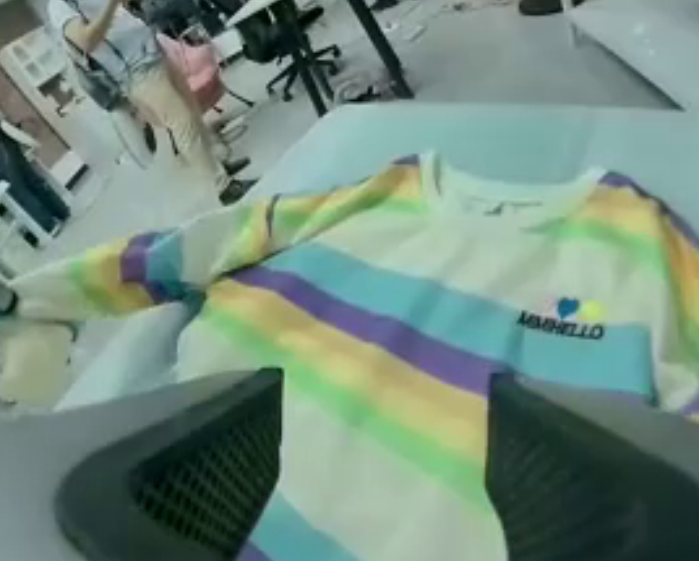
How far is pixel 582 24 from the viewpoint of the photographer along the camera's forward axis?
1.21 metres

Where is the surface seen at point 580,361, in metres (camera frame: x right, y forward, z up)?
(0.123, 0.198, -0.049)

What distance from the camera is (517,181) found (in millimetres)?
300

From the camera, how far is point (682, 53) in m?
0.86

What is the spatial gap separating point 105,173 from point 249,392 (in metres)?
4.87

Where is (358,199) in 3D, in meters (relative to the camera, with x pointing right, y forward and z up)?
(0.008, 0.366, 0.076)

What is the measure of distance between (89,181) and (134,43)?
336.0 centimetres

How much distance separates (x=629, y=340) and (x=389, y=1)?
3.77m

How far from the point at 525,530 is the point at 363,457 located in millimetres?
158

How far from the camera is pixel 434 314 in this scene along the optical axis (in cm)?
26.6

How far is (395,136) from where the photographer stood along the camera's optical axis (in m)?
0.42

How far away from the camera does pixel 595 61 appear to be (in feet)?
4.24

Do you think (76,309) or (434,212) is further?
(76,309)

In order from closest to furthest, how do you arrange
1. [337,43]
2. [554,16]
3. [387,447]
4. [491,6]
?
[387,447], [554,16], [491,6], [337,43]

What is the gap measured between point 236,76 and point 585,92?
3.58 meters

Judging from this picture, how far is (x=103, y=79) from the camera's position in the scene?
1595 mm

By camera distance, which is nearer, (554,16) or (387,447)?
(387,447)

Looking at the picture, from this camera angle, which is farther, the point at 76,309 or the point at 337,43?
the point at 337,43

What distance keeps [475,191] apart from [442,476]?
0.713 ft

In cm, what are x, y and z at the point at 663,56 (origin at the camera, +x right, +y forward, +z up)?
(101.2, 89.5, 66.8)

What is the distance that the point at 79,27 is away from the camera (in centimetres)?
132.5

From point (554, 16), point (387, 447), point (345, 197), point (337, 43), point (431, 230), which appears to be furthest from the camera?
point (337, 43)

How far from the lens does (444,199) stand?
1.077ft
